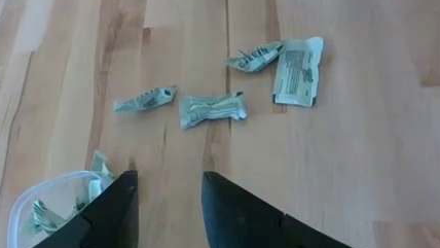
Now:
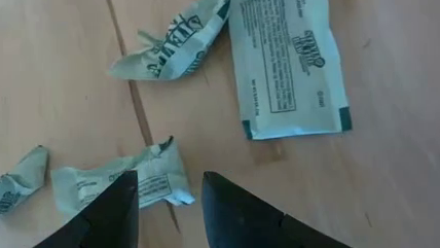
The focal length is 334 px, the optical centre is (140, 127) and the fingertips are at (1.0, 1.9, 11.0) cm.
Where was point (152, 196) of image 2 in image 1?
[226, 109]
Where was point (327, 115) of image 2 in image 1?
[307, 99]
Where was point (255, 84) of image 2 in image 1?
[282, 81]
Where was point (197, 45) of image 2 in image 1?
[263, 59]
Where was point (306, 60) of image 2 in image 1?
[306, 77]
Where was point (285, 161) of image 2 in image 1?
[285, 114]
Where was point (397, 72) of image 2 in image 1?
[338, 91]
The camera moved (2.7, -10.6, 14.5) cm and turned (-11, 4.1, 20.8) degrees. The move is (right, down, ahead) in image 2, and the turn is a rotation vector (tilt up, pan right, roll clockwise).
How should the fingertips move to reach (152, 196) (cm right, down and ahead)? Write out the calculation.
Match in image 1: (226, 109)
Lens distortion: small
With the camera's turn undone = (226, 109) rotated by (11, -4.1, -20.8) degrees = (180, 19)
Disparity in y = 19 - 196 = -177 px
Pixels from centre = 19 - 127 = -108 px
Depth = (focal length · move down - pixels from centre · move ahead) / disparity = (334 · (-10.6) - (-108) · 14.5) / (-177) = (-3540.4 - (-1566)) / (-177) = -1974.4 / (-177) = 11.2 cm
Right of the camera = (x - centre x) · depth / focal length = (152 - 140) · 11.2 / 334 = 0.4 cm
Down from the camera = (y - centre y) · depth / focal length = (196 - 127) · 11.2 / 334 = 2.3 cm
From the fingertips = (right, down, depth) - fingertips = (0.4, 2.3, 11.2) - (1.0, 1.9, 11.0) = (-0.6, 0.4, 0.2) cm
Would closing now pinch that exact spot? yes
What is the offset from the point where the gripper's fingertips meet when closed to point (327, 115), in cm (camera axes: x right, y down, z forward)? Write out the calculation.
Match in image 1: (307, 99)
Lens distortion: small
With the camera's turn undone = (307, 99) rotated by (11, -4.1, -20.8) degrees = (254, -20)
Disparity in y = -20 - 115 = -135 px
Pixels from centre = -20 - 127 = -147 px
Depth = (focal length · move down - pixels from centre · move ahead) / disparity = (334 · (-10.6) - (-147) · 14.5) / (-135) = (-3540.4 - (-2131.5)) / (-135) = -1408.9 / (-135) = 10.4 cm
Right of the camera = (x - centre x) · depth / focal length = (327 - 140) · 10.4 / 334 = 5.8 cm
Down from the camera = (y - centre y) · depth / focal length = (115 - 127) · 10.4 / 334 = -0.4 cm
From the fingertips = (right, down, depth) - fingertips = (5.8, -0.4, 10.4) - (1.0, 1.9, 11.0) = (4.8, -2.3, -0.6) cm
Would closing now pinch that exact spot? no
